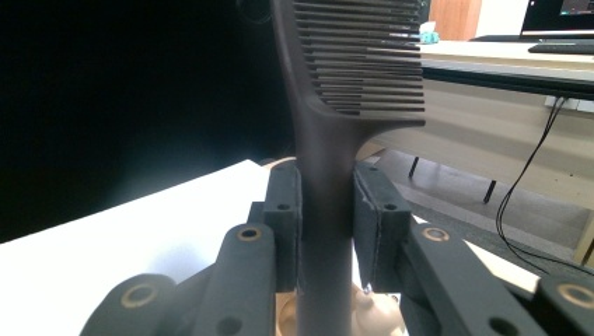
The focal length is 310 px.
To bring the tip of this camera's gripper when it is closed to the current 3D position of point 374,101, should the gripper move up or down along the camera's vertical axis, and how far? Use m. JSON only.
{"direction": "up", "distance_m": 0.027}

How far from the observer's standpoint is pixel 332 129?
0.091 m

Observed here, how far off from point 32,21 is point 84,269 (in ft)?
0.989

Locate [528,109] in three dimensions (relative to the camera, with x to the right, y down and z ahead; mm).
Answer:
(844, -209, 1097)

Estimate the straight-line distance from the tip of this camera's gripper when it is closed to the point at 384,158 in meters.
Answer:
2.142

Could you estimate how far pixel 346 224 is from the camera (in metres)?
0.096

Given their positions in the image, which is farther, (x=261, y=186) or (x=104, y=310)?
(x=261, y=186)

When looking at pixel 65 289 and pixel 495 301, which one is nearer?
pixel 495 301

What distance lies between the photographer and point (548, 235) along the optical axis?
1.321m

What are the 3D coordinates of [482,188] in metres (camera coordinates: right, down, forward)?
(1.057, 0.119, 1.719)

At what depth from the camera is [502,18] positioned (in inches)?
82.54

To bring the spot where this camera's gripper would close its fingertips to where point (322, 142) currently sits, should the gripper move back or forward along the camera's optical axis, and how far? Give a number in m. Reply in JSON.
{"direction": "back", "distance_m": 0.021}

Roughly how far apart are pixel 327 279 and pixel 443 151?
1484 mm

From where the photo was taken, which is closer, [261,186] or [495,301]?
[495,301]

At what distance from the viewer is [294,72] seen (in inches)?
3.64

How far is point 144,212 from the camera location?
439mm

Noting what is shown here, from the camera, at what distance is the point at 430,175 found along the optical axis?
1903 mm

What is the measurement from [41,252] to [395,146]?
1.520 meters

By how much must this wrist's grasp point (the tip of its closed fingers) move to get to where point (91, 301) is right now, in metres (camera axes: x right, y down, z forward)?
(-0.212, 0.127, 0.187)

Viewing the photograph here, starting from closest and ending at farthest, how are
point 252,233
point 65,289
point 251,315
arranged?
point 251,315 → point 252,233 → point 65,289

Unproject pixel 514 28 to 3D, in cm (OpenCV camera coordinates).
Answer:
(148.5, -94.5, 205.3)

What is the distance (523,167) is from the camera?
117.0 centimetres

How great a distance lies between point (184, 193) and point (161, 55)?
22.1cm

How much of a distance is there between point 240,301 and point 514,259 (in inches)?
59.59

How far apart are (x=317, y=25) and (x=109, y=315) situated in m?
0.087

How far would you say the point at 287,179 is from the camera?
0.310 ft

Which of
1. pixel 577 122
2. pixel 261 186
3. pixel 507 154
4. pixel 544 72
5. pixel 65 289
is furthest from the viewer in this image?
pixel 507 154
